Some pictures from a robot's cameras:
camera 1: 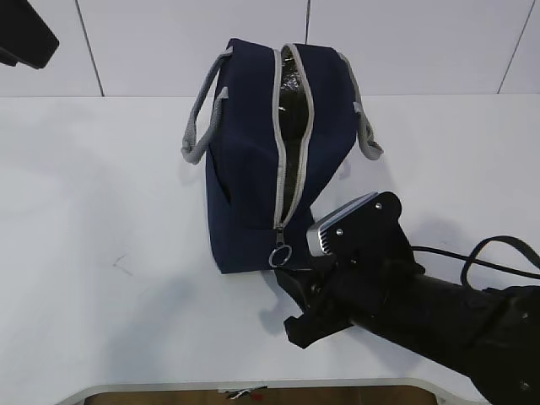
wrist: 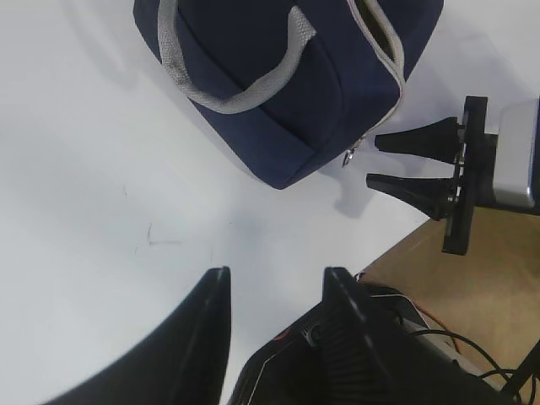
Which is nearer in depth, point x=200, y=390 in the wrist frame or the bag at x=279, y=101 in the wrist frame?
point x=200, y=390 in the wrist frame
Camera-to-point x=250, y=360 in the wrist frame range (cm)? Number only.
41.1
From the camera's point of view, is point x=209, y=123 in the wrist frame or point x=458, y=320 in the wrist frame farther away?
point x=458, y=320 in the wrist frame
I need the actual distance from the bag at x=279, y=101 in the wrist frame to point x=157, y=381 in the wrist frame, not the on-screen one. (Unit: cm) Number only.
23.0
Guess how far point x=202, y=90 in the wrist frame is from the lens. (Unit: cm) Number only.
31.7
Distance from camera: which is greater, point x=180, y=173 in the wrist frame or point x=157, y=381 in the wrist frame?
point x=180, y=173 in the wrist frame
